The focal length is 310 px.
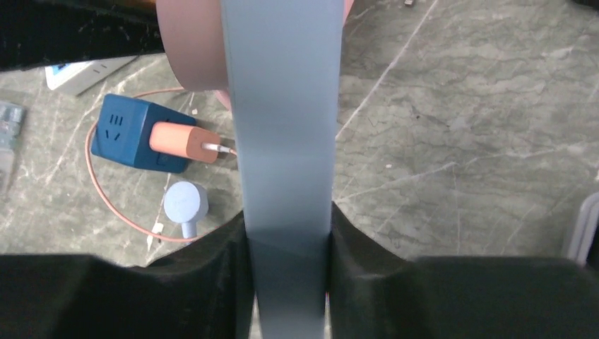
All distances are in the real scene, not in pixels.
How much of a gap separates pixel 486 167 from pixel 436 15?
0.406ft

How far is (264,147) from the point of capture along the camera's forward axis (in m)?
0.082

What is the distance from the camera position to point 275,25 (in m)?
0.068

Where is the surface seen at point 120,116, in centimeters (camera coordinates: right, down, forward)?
(-16.3, -4.5, 26.8)

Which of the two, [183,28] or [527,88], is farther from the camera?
[527,88]

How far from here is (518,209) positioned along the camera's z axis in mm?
205

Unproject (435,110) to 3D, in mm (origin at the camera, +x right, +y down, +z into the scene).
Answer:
(98, -43, 231)

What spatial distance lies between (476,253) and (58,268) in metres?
0.235

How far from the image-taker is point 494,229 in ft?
0.684

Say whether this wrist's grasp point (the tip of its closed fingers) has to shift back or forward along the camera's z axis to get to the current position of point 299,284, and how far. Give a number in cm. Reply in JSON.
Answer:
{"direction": "back", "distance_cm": 4.2}

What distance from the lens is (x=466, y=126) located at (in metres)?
0.222

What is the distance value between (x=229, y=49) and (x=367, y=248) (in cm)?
6.3

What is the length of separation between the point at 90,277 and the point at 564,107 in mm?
263

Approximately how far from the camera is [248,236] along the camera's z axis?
98mm

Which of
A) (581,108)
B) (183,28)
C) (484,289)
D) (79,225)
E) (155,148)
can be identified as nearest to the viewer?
(484,289)

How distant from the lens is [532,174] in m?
0.204

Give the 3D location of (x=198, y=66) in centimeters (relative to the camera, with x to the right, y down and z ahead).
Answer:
(-2.7, -2.6, 7.7)

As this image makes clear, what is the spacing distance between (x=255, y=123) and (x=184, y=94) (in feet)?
0.910

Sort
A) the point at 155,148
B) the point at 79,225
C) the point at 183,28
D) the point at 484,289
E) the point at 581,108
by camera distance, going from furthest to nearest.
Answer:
1. the point at 79,225
2. the point at 155,148
3. the point at 581,108
4. the point at 183,28
5. the point at 484,289

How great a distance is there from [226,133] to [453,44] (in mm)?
210

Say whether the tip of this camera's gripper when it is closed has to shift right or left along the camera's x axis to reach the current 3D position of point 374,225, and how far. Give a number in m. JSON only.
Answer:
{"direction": "right", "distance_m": 0.059}

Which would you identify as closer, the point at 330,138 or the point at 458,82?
the point at 330,138

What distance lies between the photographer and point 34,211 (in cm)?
39.6

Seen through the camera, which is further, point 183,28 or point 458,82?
point 458,82

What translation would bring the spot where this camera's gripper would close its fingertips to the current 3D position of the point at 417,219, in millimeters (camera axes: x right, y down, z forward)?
(89, 20, 78)

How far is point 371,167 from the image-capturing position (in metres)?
0.244

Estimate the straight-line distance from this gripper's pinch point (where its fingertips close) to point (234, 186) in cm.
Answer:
15.1
